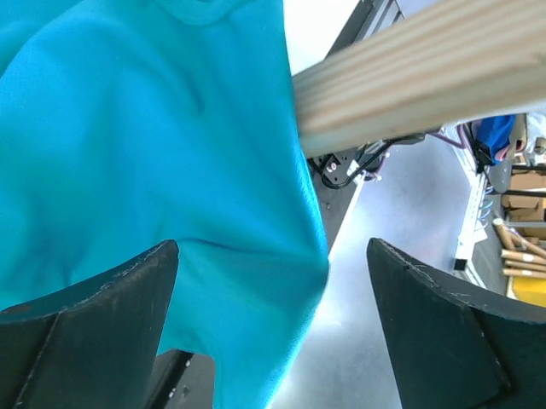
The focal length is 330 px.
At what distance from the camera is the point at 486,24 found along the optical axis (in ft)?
0.333

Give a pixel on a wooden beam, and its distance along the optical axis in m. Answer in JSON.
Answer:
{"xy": [426, 77], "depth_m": 0.111}

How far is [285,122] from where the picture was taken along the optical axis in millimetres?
153

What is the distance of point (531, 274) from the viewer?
3.374 metres

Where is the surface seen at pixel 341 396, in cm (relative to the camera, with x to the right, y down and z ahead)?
(9.4, 27.2, 47.4)

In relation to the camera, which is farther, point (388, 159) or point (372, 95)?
point (388, 159)

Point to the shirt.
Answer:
[153, 128]

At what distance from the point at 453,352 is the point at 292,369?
0.375 metres

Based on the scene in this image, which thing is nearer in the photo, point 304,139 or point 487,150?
point 304,139

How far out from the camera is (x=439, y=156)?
0.722m

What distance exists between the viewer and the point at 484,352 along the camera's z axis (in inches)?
2.59

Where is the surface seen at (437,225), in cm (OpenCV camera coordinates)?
(34.3, 3.9, 70.5)

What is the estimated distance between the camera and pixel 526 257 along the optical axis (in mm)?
3416

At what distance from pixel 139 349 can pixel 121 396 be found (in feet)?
0.047

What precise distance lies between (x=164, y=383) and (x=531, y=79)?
0.346 metres

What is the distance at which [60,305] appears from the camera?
7.7 cm

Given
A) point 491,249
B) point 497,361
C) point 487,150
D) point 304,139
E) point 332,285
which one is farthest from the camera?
point 491,249

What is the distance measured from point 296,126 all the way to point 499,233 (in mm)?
4112

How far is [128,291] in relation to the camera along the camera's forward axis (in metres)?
0.099
